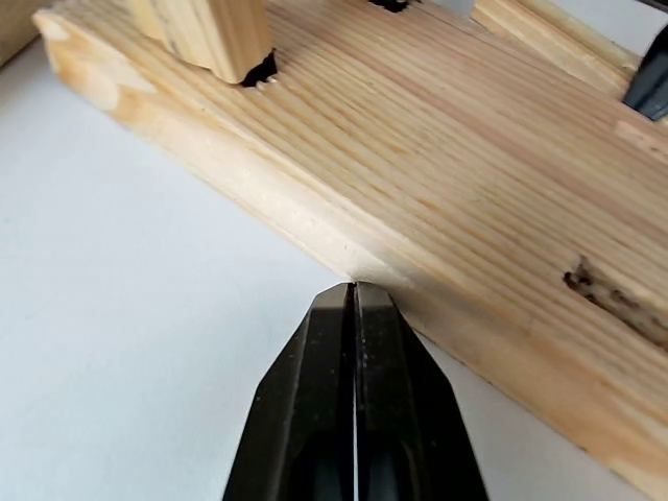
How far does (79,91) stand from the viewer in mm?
128

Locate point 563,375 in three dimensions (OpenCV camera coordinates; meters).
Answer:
(0.056, 0.027, 0.082)

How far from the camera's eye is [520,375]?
0.091 meters

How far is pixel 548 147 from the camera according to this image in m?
0.109

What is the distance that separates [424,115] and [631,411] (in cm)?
10.2

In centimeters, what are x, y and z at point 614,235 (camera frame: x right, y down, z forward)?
(8.1, -1.1, 9.5)

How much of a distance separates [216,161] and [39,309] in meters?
0.072

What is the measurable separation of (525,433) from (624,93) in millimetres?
167

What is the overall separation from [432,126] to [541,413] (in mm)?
97

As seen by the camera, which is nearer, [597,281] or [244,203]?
[597,281]

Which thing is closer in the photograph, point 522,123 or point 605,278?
point 605,278

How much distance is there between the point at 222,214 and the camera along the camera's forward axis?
0.387 ft

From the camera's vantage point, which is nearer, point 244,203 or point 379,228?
point 379,228

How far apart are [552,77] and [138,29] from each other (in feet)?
0.511

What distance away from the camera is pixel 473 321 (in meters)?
0.088

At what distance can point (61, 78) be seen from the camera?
130mm

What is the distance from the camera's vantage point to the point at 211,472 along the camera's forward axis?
0.277 feet

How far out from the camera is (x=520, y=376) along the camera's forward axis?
0.091 metres

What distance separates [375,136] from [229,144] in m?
0.047

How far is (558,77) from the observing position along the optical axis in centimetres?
13.0

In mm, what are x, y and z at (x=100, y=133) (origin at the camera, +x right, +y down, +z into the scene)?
(-97, -55, 126)
